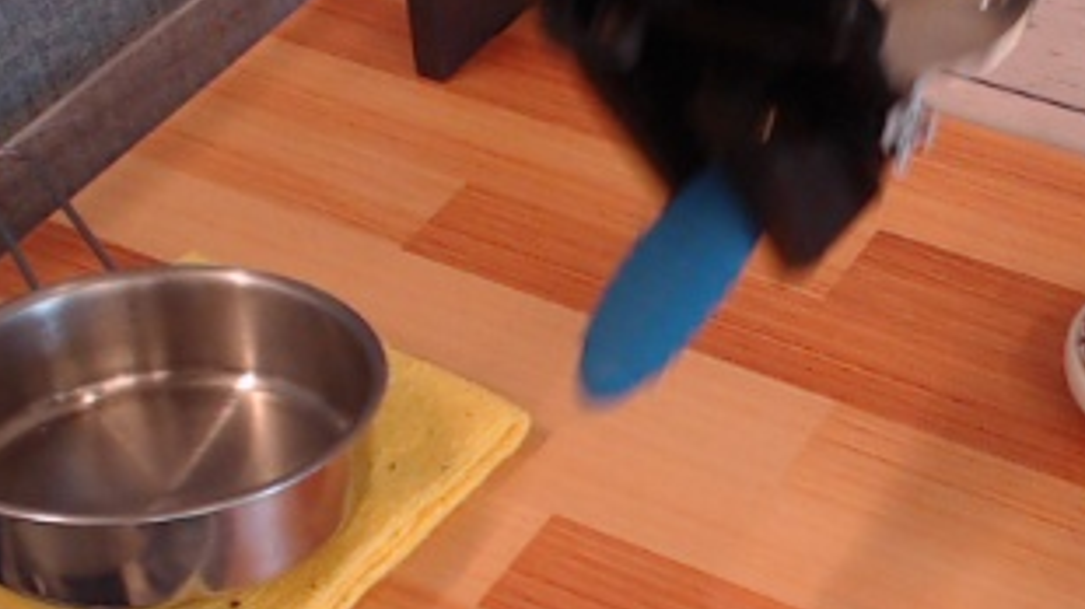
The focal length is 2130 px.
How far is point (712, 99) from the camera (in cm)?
36.8
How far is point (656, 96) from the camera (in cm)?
40.3
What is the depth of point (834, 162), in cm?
39.5
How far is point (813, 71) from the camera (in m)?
0.361
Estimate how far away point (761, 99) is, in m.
0.361
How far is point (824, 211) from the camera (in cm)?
39.9
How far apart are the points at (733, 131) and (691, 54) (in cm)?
2.2
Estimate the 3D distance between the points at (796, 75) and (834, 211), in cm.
4.3
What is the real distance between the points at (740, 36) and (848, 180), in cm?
4.6
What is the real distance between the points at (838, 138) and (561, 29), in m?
0.055
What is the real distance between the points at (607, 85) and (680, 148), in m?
0.022
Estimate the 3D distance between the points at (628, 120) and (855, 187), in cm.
4.6
